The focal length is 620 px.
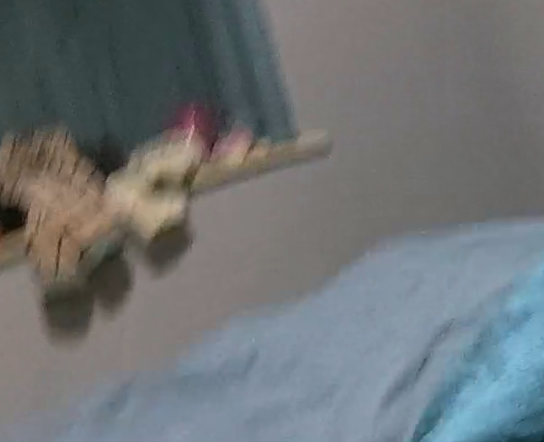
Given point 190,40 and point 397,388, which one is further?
point 190,40

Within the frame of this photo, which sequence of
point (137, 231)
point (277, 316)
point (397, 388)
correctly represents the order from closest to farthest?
1. point (397, 388)
2. point (277, 316)
3. point (137, 231)

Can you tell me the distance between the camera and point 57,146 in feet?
8.720

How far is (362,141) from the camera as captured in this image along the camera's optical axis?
269.4 centimetres

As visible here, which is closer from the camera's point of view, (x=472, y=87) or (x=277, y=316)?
(x=277, y=316)

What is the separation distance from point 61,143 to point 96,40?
0.521 meters

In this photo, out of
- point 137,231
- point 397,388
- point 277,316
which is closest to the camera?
point 397,388

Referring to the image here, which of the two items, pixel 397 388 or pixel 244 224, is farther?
pixel 244 224

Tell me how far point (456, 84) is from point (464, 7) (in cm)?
36.4

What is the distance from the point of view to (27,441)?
89.9cm

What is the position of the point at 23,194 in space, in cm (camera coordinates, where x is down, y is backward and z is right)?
(-14.7, -252.8, -104.8)

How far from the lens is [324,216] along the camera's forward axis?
2629mm

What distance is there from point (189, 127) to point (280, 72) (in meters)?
0.441

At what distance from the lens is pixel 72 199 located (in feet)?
8.064

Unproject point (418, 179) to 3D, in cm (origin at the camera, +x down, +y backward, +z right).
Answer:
(-18.6, -272.9, 63.2)

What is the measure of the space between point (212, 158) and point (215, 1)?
775 mm

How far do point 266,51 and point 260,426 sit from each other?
7.061 feet

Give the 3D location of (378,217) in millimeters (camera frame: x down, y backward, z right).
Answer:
(-16, -2678, 448)

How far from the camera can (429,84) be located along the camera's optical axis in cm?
277.6

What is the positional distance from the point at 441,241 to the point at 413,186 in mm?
1500

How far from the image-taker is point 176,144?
250.6 cm

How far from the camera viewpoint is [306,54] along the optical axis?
2.689m

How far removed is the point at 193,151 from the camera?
2473 millimetres
